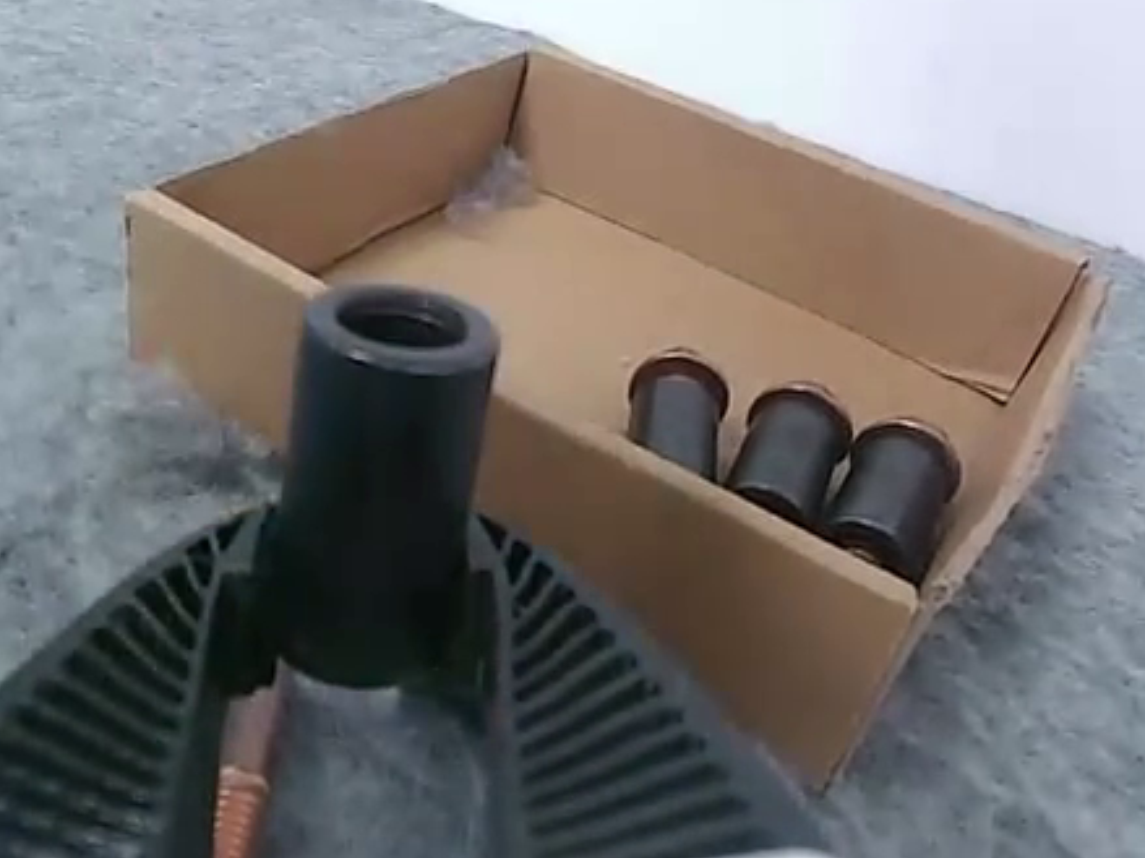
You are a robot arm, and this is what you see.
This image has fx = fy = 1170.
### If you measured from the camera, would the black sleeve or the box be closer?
the black sleeve

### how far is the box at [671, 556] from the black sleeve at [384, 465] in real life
3 inches

